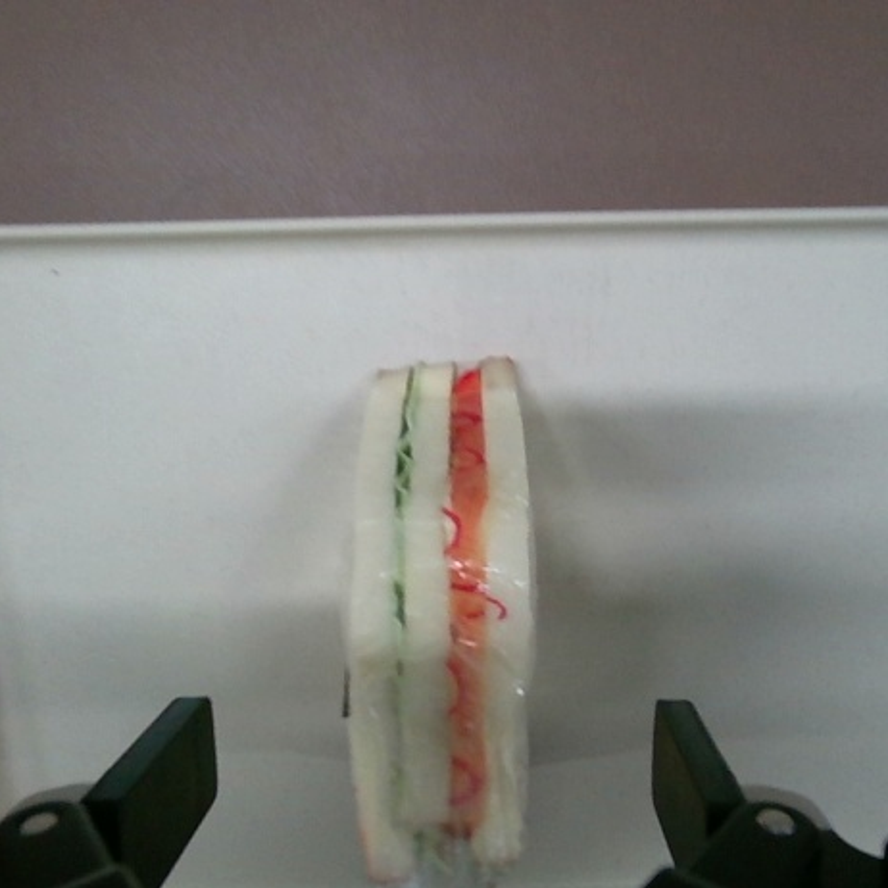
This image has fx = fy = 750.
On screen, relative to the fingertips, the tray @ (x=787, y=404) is higher.
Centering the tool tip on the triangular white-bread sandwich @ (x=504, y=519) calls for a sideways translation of 15 mm right.
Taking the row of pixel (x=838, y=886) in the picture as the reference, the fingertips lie above it.
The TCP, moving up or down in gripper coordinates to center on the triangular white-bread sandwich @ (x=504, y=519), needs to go 32 mm up.
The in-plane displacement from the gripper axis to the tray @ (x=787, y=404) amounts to 111 mm right and 59 mm up.
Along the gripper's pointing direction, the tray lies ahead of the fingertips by 99 mm.
